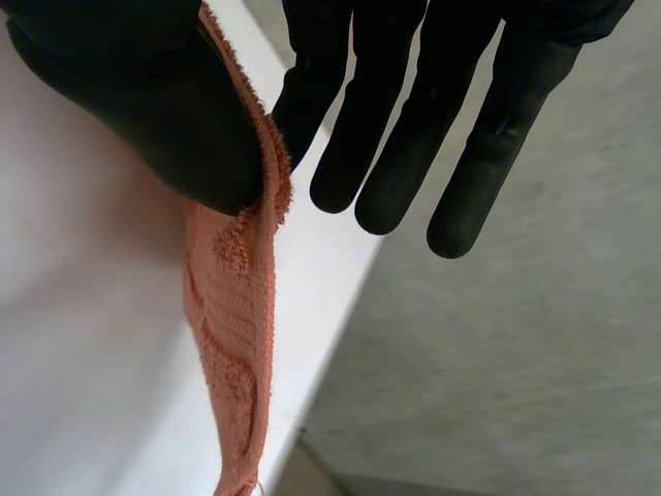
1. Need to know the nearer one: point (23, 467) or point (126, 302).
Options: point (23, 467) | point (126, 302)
point (23, 467)
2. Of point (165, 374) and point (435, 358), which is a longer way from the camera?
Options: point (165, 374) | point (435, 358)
point (435, 358)
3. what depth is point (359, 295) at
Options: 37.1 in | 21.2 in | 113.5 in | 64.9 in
37.1 in
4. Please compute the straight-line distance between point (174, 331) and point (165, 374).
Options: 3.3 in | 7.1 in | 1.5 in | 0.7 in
1.5 in
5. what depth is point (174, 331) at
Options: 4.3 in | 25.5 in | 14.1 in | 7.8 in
14.1 in
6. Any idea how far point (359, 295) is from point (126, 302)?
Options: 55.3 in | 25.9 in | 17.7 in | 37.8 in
25.9 in
